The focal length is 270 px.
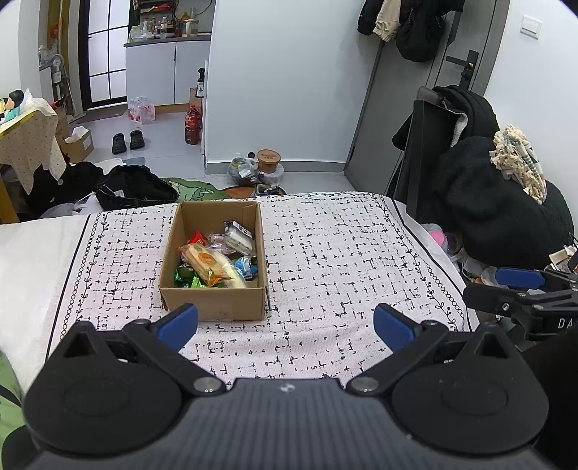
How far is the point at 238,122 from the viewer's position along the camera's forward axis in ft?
4.512

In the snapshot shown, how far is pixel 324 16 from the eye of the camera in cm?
100.3

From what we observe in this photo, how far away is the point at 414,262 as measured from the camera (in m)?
0.547

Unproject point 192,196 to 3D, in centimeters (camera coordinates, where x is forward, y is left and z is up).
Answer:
(133.9, 49.7, 23.6)

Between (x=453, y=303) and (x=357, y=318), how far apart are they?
0.708ft

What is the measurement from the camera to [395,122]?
121.6 cm

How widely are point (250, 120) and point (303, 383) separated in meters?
1.516

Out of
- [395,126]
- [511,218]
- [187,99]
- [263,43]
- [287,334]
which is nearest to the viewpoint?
[287,334]

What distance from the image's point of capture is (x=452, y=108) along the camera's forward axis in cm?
56.7

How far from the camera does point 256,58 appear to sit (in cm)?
113.1

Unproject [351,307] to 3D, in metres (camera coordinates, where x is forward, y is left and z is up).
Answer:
(0.465, -0.117, -0.118)

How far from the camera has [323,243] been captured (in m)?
0.567

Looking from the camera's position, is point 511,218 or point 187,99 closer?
point 511,218

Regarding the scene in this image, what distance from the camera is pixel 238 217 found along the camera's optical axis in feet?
1.659

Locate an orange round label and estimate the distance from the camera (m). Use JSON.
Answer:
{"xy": [206, 257], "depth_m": 0.411}

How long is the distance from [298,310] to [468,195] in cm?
45.7

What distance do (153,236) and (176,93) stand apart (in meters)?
2.197

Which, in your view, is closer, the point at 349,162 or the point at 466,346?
the point at 466,346
